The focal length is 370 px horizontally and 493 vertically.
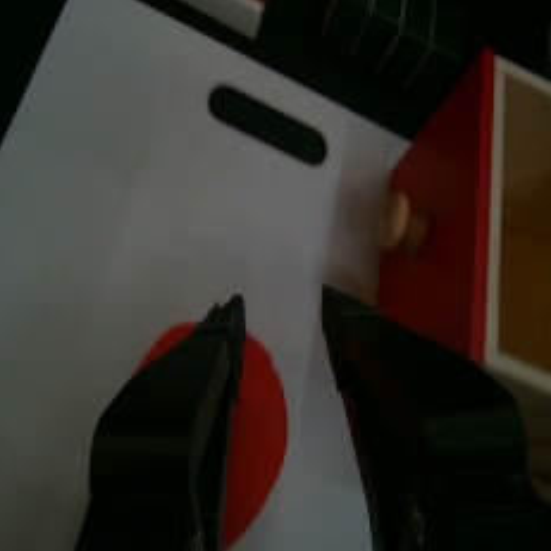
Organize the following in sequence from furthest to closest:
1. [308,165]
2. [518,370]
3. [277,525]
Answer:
1. [308,165]
2. [277,525]
3. [518,370]

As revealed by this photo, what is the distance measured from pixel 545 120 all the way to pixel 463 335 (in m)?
0.113

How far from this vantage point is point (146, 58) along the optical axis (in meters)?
0.230

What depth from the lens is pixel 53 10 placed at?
0.748 ft

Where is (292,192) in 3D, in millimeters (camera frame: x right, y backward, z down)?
(10, -235, -40)

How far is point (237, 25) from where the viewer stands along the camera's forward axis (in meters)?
0.256

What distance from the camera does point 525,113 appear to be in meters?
0.194

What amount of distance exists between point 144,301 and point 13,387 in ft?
0.225

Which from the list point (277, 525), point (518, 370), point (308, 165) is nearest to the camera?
point (518, 370)

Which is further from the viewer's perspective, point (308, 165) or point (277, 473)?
point (308, 165)

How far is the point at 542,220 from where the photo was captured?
0.817 ft

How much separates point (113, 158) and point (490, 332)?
0.200 meters

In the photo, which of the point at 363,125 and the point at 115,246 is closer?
the point at 115,246

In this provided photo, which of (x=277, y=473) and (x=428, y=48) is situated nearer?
(x=277, y=473)

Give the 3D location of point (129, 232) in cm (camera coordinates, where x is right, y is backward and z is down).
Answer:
(-8.1, -20.6, -1.8)

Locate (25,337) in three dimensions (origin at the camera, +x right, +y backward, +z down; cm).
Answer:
(-12.6, -18.3, 2.3)

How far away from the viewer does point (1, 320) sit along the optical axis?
18.2 cm

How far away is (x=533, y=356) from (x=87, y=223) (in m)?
0.280

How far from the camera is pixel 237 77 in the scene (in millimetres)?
245

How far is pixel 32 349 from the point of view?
0.183 m

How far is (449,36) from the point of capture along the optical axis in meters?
0.266

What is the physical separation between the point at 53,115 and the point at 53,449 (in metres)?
0.138

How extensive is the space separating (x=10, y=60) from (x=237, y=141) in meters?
0.140
